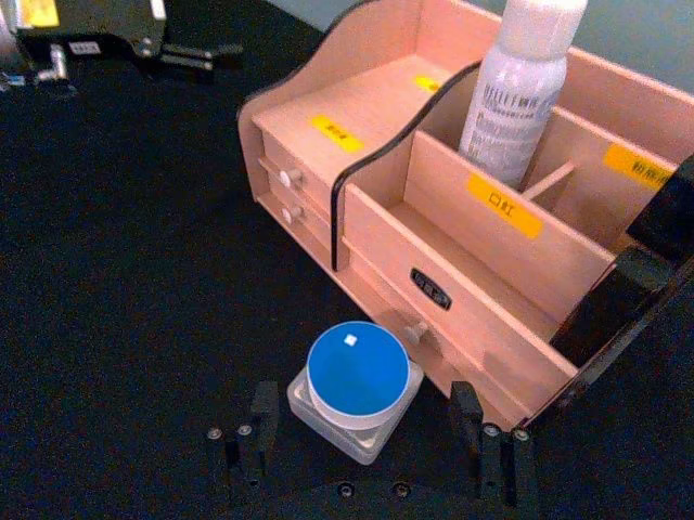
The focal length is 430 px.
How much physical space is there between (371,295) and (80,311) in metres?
0.208

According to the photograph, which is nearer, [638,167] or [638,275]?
[638,275]

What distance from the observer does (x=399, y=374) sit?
0.220 m

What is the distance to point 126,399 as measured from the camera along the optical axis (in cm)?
26.5

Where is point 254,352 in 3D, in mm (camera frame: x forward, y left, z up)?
(286, 60, -62)

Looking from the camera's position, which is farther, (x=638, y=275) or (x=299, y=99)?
(x=299, y=99)

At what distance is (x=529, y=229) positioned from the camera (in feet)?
0.770

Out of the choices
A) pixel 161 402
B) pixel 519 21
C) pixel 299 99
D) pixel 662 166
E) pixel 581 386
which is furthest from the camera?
pixel 299 99

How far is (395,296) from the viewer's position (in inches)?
11.22

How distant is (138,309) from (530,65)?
28.9 cm

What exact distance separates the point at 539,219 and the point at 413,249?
68 mm

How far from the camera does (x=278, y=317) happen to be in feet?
0.996

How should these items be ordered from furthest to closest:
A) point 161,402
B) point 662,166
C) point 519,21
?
point 161,402 → point 662,166 → point 519,21

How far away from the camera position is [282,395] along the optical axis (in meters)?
0.269

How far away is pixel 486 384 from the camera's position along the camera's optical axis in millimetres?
244

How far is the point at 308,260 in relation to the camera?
1.101 ft

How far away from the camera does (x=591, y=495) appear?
237mm

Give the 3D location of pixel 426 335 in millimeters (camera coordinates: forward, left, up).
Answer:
(277, -53, -49)

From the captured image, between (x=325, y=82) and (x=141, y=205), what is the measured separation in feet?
0.621

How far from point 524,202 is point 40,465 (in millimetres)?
309

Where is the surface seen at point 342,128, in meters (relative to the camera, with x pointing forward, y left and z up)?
(0.309, 0.002, 0.096)

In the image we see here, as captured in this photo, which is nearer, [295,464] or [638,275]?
[638,275]

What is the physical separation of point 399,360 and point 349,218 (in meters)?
0.097
